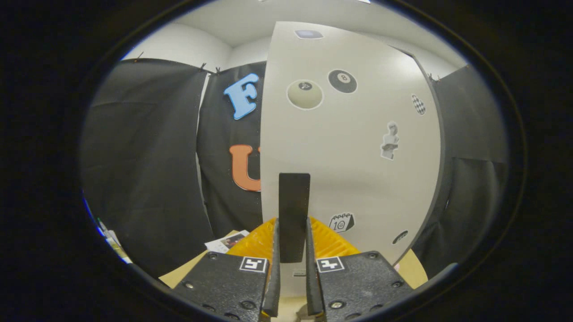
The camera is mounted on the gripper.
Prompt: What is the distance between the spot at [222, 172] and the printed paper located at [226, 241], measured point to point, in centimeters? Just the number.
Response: 53

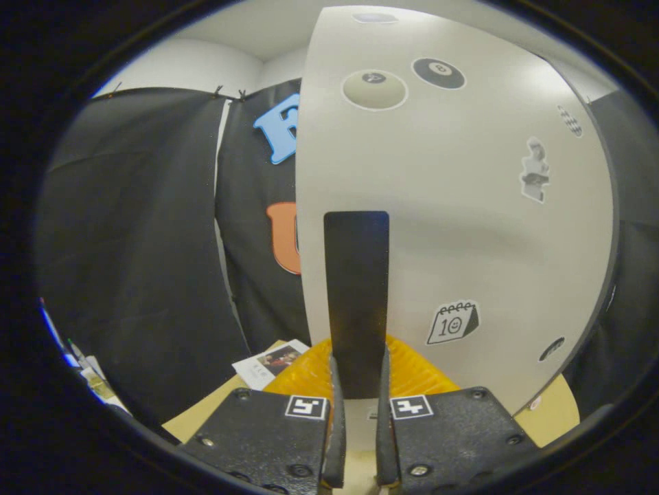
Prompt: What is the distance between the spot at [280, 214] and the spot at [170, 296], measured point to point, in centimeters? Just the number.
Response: 66

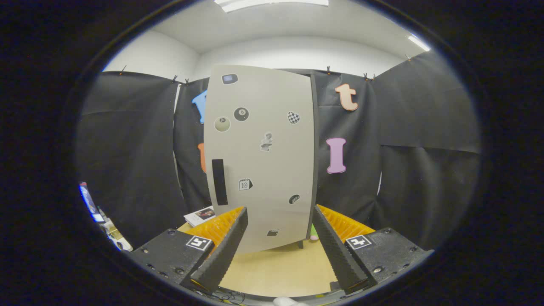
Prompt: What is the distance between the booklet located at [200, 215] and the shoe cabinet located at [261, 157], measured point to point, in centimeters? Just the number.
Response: 70

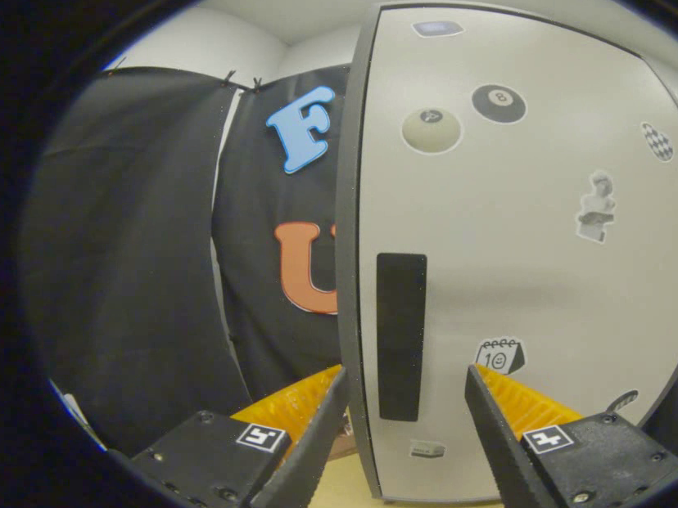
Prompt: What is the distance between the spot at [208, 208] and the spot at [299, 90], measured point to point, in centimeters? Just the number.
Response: 66

